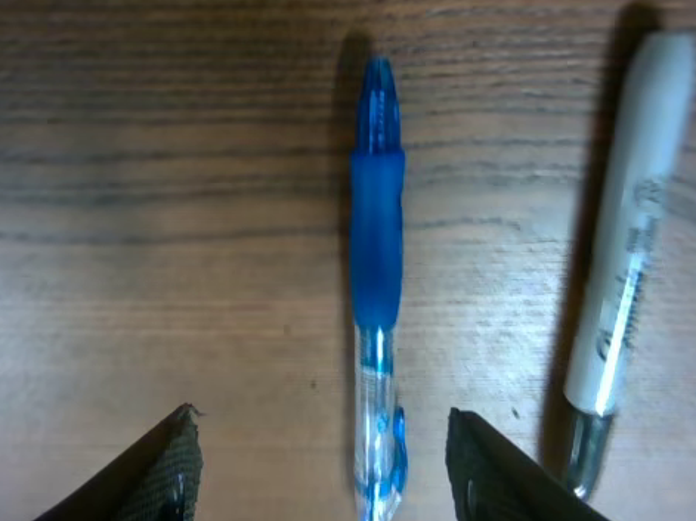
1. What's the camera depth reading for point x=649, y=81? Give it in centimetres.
9.1 centimeters.
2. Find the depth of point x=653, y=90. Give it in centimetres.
9.2 centimeters.
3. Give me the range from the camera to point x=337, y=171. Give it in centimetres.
10.7 centimeters.
